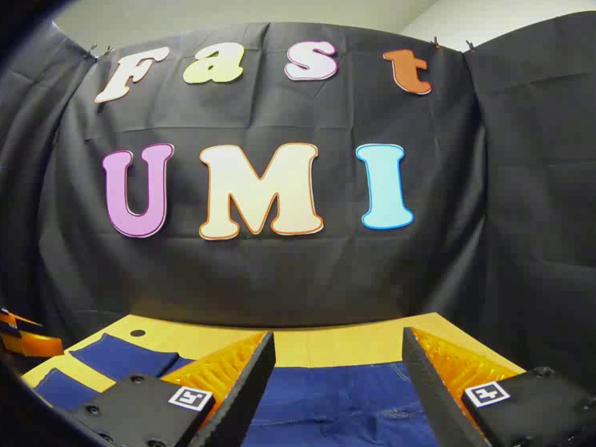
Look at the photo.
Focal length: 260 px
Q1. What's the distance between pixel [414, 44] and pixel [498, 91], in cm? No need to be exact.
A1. 53 centimetres.

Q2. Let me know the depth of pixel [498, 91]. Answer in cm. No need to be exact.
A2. 69 centimetres.

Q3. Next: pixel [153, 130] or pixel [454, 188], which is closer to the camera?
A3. Pixel [153, 130].

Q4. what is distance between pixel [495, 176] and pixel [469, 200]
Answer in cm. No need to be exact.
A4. 17 centimetres.

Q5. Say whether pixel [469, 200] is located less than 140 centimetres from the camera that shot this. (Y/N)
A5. Y.

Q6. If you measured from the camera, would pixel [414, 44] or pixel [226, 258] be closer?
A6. Pixel [226, 258].

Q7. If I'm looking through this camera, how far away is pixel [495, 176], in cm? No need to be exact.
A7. 78 centimetres.

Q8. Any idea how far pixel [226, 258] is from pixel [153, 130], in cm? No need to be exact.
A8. 53 centimetres.

